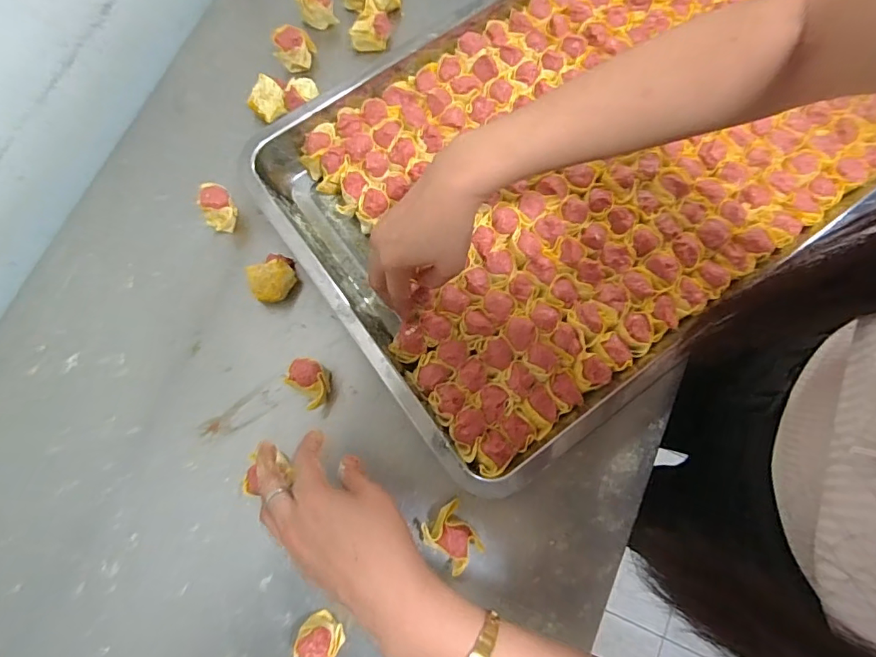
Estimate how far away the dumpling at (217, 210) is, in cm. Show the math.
Opposite edges: (206, 182), (229, 233)
Physical size ≈ 5.3 cm
Size in the image = sqrt((229 - 206)^2 + (233 - 182)^2) = 56 px
Focal length ≈ 500 px
Distance = focal length * physical size / size in the image = 500 * 5.3 / 56 = 47.3 cm
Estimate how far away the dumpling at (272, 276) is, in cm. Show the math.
Opposite edges: (246, 278), (298, 278)
Physical size ≈ 4.9 cm
Size in the image = 298 - 246 = 52 px
Distance = focal length * physical size / size in the image = 500 * 4.9 / 52 = 47.1 cm
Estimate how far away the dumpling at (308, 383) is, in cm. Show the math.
Opposite edges: (293, 360), (327, 401)
Physical size ≈ 4.7 cm
Size in the image = sqrt((327 - 293)^2 + (401 - 360)^2) = 53 px
Distance = focal length * physical size / size in the image = 500 * 4.7 / 53 = 44.3 cm
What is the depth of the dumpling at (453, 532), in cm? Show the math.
Opposite edges: (423, 521), (459, 576)
Physical size ≈ 5.4 cm
Size in the image = sqrt((459 - 423)^2 + (576 - 521)^2) = 66 px
Distance = focal length * physical size / size in the image = 500 * 5.4 / 66 = 40.9 cm
